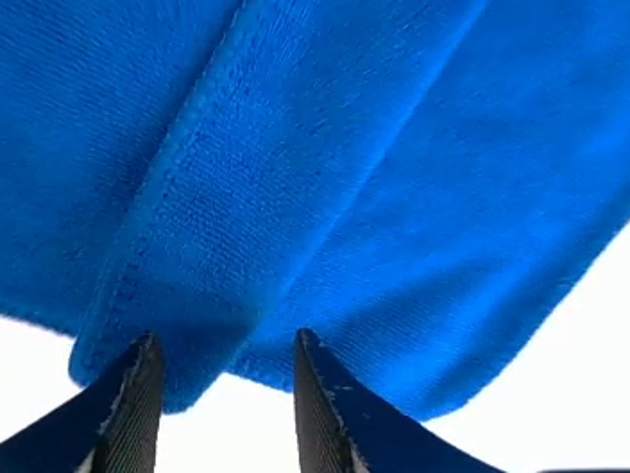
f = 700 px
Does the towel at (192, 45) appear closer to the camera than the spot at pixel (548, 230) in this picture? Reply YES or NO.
YES
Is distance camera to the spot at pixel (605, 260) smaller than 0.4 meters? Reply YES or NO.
YES
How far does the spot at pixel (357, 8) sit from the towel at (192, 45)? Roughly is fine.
3 centimeters
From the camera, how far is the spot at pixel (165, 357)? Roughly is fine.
14 centimeters
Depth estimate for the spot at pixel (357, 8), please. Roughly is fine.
12 centimeters
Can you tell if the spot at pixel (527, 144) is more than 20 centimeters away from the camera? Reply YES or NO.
NO
